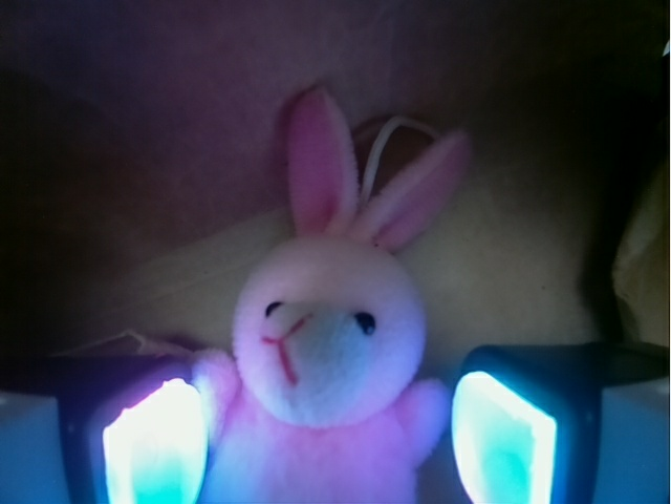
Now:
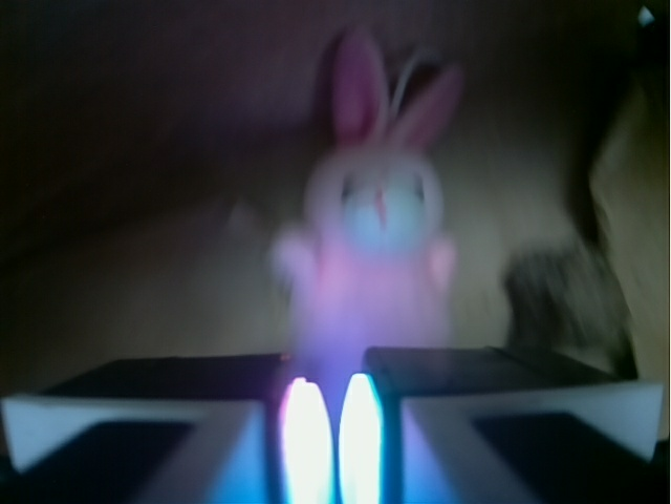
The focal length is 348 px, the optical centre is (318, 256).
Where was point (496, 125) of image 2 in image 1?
[498, 194]
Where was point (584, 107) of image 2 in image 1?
[605, 172]
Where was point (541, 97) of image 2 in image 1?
[554, 159]
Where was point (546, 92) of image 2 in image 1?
[560, 153]
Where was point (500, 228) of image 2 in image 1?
[501, 324]
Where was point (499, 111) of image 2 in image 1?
[502, 177]
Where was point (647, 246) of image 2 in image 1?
out of view
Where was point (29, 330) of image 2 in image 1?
out of view
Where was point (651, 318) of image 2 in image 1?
out of view
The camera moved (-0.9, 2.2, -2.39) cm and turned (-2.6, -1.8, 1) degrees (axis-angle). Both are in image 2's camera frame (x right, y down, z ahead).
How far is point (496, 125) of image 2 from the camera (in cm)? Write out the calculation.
Same point in image 1: (498, 194)
Lens distortion: small
With the camera's turn undone = (498, 194) rotated by (2.6, 1.8, -1) degrees = (513, 173)
Disparity in y = 173 - 125 = 48 px
Pixels from centre = 173 - 256 = -83 px
Depth = (focal length * move down - pixels from centre * move ahead) / disparity = (348 * 2.2 - (-83) * (-2.39)) / 48 = (765.6 - 198.37) / 48 = 567.23 / 48 = 11.8 cm
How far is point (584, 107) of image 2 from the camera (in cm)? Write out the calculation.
Same point in image 1: (605, 172)
Lens distortion: too large to triangulate
Estimated depth ≈ 11.0 cm
